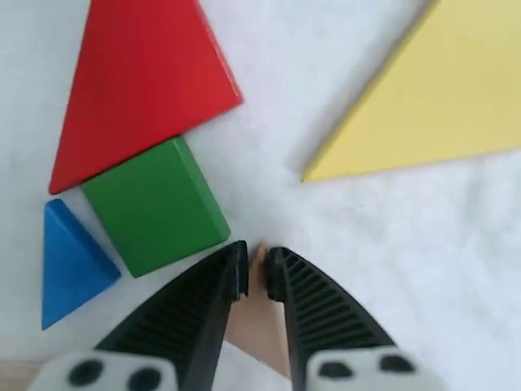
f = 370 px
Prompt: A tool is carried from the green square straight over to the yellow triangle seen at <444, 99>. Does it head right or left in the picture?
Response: Right

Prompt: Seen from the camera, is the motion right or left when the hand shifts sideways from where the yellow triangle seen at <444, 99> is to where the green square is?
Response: Left

